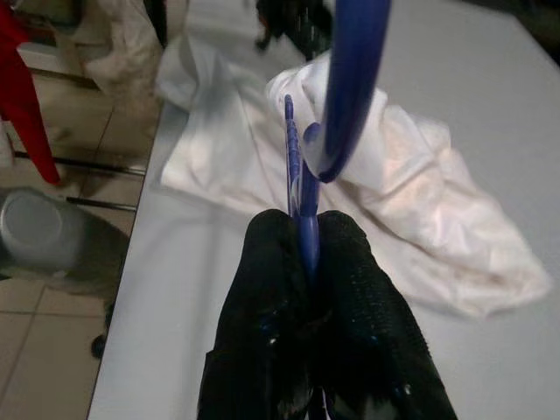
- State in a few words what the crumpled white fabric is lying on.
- On the white table
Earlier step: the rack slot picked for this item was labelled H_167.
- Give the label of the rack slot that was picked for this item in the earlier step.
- H_167
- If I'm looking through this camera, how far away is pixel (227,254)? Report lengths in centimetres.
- 26.9 cm
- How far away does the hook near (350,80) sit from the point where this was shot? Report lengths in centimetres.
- 5.9 cm
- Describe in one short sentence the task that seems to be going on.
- The gripper seems to be putting a white garment or cloth on a blue hanger.
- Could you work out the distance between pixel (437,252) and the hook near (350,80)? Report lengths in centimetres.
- 27.4 cm
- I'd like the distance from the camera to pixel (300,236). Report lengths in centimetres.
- 7.8 cm
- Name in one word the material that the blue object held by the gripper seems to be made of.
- Plastic
